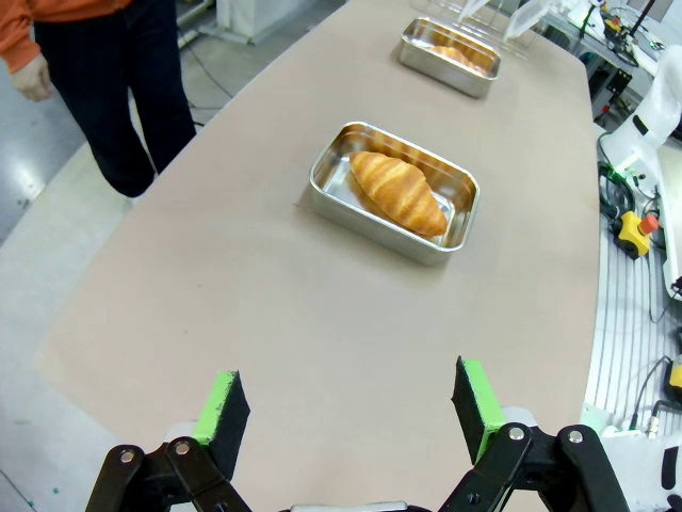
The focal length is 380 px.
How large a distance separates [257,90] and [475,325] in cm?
44.8

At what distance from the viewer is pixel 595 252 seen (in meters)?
0.512

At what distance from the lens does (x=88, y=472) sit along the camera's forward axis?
90.5 cm

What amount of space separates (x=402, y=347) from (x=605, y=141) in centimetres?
87.0

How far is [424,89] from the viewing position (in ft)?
1.939

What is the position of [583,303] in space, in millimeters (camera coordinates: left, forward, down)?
(-326, 466, 38)

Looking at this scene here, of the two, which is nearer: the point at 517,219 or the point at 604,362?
the point at 517,219

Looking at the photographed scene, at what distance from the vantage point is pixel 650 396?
1.873 ft

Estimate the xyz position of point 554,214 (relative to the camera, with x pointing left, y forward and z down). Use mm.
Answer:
(-314, 526, -93)

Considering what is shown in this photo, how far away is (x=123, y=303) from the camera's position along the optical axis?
0.356m

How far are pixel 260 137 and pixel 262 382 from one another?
31.5cm

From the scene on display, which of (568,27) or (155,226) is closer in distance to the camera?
(155,226)

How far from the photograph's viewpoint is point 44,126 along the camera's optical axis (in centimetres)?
137.0

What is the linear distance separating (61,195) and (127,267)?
132.4 cm

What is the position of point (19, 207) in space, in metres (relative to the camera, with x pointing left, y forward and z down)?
(1.401, 1.191, -0.291)

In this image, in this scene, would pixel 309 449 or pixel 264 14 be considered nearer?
pixel 309 449

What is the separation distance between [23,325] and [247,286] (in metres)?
1.257

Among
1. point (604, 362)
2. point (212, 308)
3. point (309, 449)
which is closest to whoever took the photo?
point (309, 449)

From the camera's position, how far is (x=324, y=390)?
0.362 m

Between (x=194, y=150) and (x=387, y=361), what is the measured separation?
0.351 m

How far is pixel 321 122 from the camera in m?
0.511

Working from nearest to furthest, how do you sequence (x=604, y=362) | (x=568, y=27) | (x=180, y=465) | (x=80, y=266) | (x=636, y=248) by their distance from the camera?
(x=180, y=465) → (x=604, y=362) → (x=636, y=248) → (x=80, y=266) → (x=568, y=27)

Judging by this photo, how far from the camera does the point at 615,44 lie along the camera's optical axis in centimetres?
130.0
